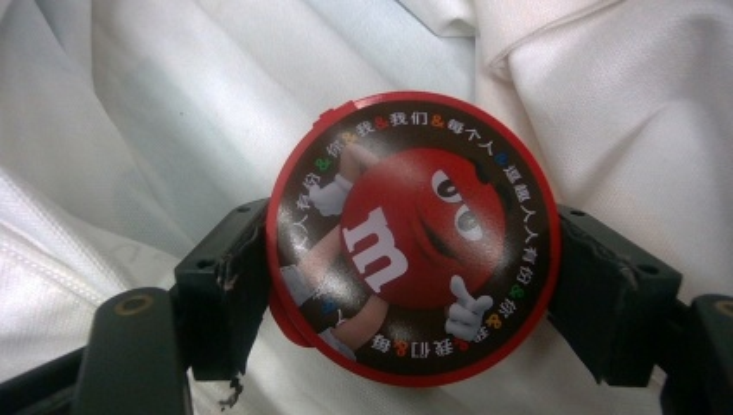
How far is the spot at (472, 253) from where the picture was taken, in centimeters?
7.7
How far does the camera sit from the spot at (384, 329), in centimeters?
7.5
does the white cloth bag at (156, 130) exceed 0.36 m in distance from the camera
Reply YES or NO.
NO
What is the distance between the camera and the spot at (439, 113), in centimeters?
7.2
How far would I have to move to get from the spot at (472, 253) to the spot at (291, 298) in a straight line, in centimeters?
3.7
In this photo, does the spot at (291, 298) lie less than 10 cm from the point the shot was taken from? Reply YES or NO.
YES
